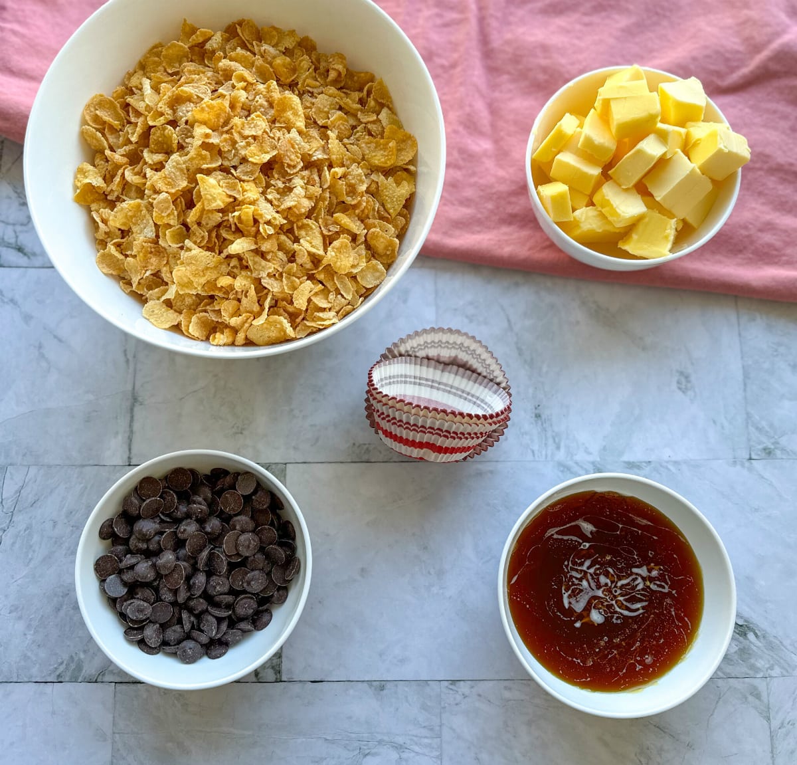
Can you tell how far the striped paper cupcake liner at pixel (x=438, y=397) is from the camera? Round it.
Answer:
roughly 0.57 metres
Estimate depth: the bowl of golden syrup at pixel (x=618, y=595). Round it.
Answer:
roughly 0.56 metres
Estimate the distance from the camera to the corn flake cereal pile at pixel (x=246, y=184). Round it.
Answer:
roughly 0.52 metres
how far is it the striped paper cupcake liner at pixel (x=438, y=397) to the white ceramic bowl at pixel (x=708, y=624)
Round it.
Answer:
roughly 0.17 metres
Find the depth of the white ceramic bowl at pixel (x=708, y=624). Round it.
Answer:
roughly 0.55 metres
Tell me how far into the scene pixel (x=317, y=18) sits, measured from the camera. Round it.
Answer:
roughly 0.55 metres
Range to the bowl of butter cubes at pixel (x=633, y=168)? Round it.
Answer:
roughly 0.56 metres
Between the corn flake cereal pile at pixel (x=246, y=184) and the bowl of golden syrup at pixel (x=618, y=595), what's the distance? Round it.
Answer:
roughly 0.26 metres
